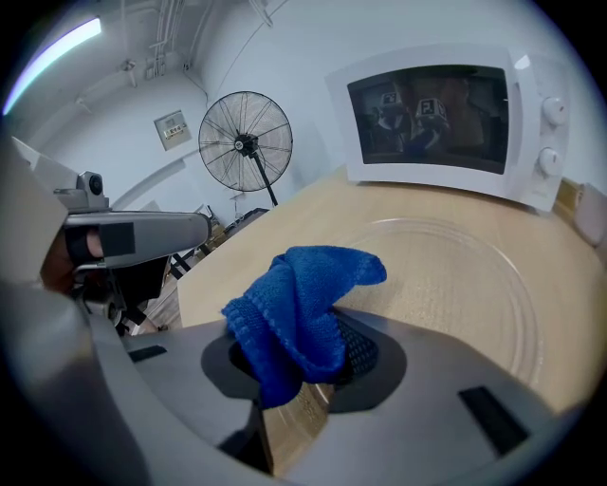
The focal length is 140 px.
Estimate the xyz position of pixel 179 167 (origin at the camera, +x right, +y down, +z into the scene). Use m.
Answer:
(-2.026, -1.136, 1.728)

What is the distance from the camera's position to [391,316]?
9.8cm

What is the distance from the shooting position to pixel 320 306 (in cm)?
8.8

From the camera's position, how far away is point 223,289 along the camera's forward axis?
185 millimetres

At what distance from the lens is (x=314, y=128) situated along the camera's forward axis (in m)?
0.990

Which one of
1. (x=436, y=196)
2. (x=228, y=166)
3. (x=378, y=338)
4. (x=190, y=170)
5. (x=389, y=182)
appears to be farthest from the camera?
(x=190, y=170)

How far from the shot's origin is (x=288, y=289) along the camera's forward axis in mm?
89

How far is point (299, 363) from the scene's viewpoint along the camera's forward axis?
0.209 feet

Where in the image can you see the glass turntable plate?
(474, 285)

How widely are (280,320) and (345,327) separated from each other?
40 millimetres

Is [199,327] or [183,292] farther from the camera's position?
[183,292]

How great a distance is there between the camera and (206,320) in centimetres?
14.7

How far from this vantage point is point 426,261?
0.405 ft

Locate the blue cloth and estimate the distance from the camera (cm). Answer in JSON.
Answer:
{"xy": [299, 304], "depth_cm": 8.7}

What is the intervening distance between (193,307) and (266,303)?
0.185m

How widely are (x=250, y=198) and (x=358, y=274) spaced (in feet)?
8.992

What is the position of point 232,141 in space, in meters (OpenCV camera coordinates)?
(-0.603, -0.795, 0.982)

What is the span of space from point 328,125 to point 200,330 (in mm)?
1248

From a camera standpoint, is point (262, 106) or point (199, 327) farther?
point (262, 106)
